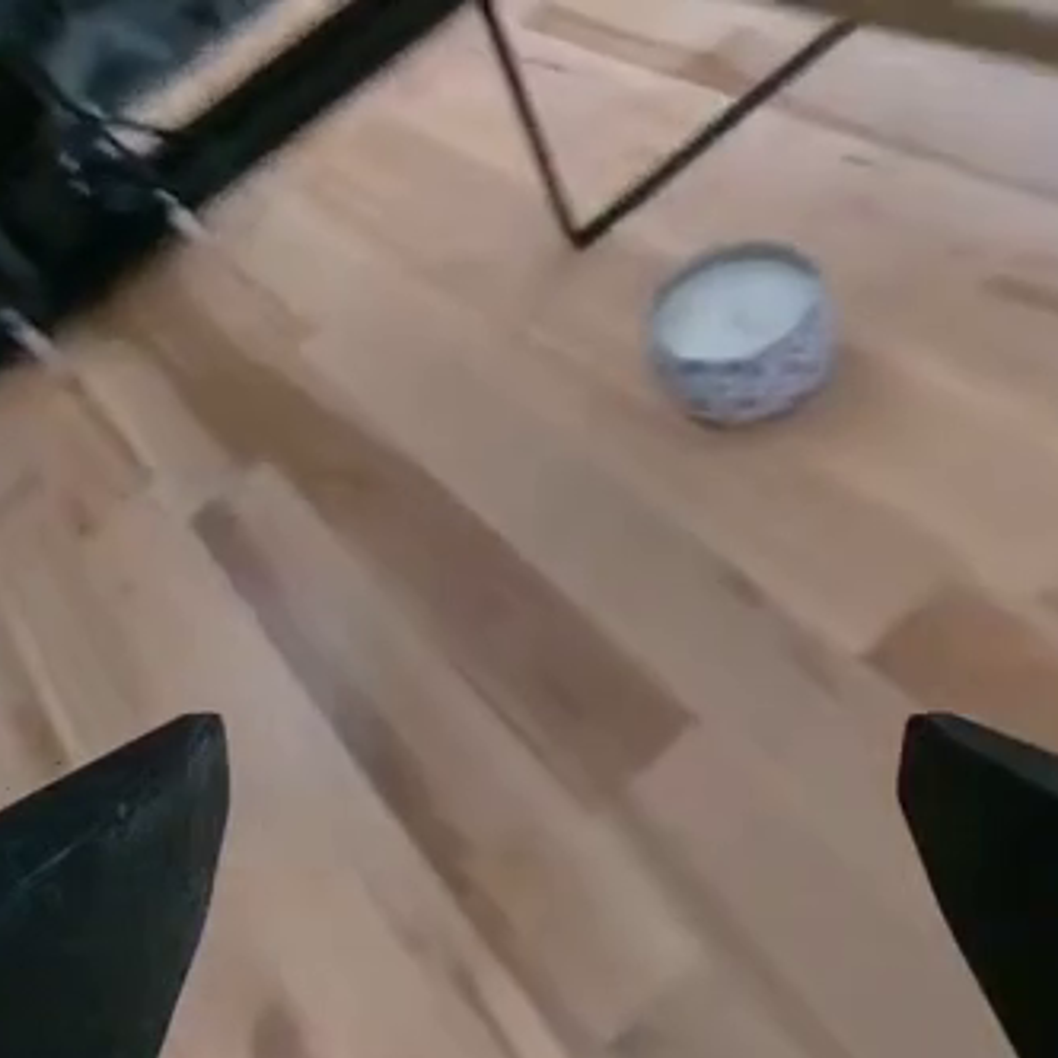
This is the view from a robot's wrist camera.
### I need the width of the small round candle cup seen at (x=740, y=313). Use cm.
5.8 cm

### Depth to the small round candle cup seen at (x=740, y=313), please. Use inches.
13.6 in

